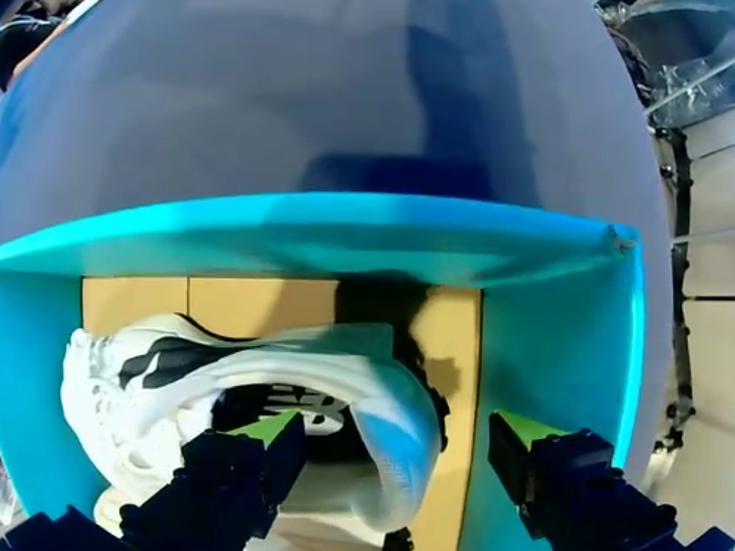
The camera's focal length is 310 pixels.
Given 10 cm, is pixel x=473, y=183 nearer the camera than that? Write 1 for yes and 0 for no.
Answer: 0
Given 40 cm, is pixel x=430, y=383 nearer the camera than that? Write 1 for yes and 0 for no.
Answer: 1
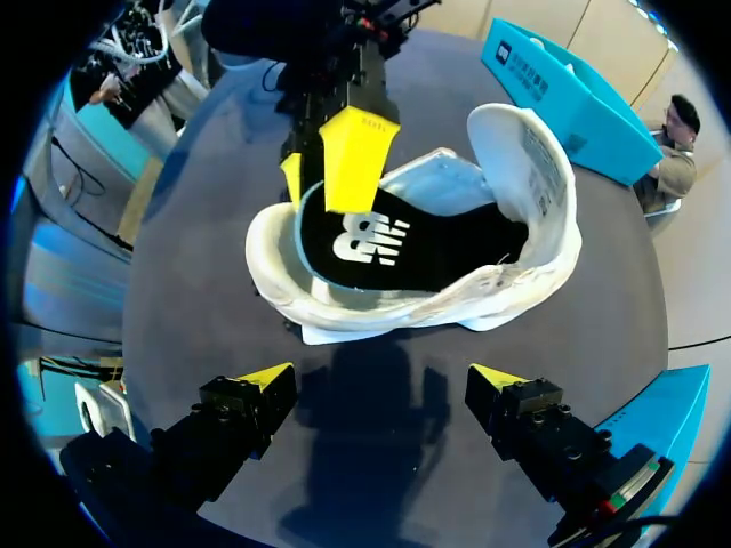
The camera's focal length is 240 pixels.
Given 22 cm, is pixel x=404, y=200 nearer the camera than that? Write 1 for yes and 0 for no.
Answer: 1
Given 40 cm, is pixel x=197, y=314 nearer the camera than that? Write 1 for yes and 0 for no.
Answer: 1
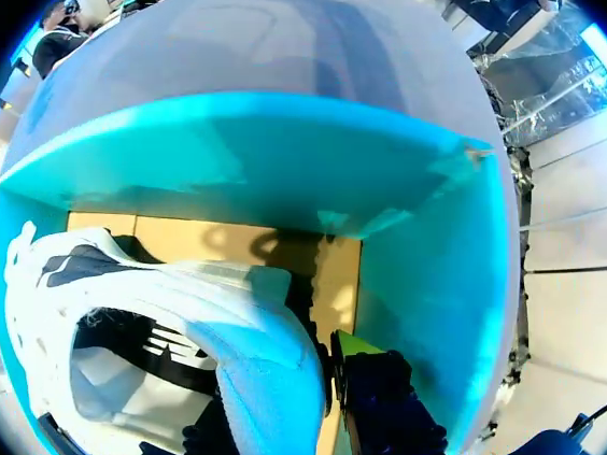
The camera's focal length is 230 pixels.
Given 15 cm, is pixel x=279, y=169 nearer the camera than that? Write 1 for yes and 0 for no.
Answer: 1
Given 12 cm, is pixel x=382, y=89 nearer the camera than that? Write 1 for yes and 0 for no.
Answer: 0
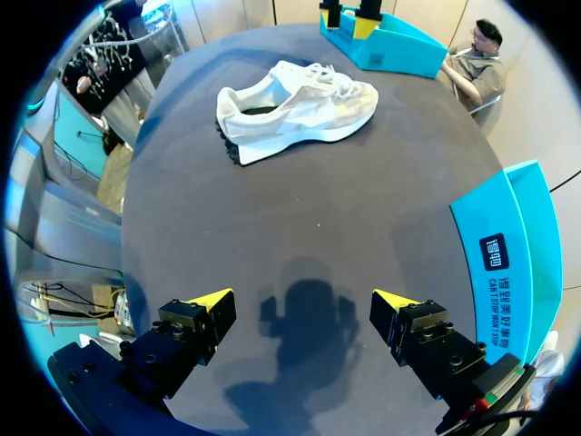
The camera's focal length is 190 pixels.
Given 46 cm, is pixel x=329, y=94 nearer the camera than that? Write 1 for yes and 0 for no.
Answer: 1
Given 70 cm, is pixel x=345, y=167 nearer the camera than that? Write 1 for yes and 0 for no.
Answer: 1
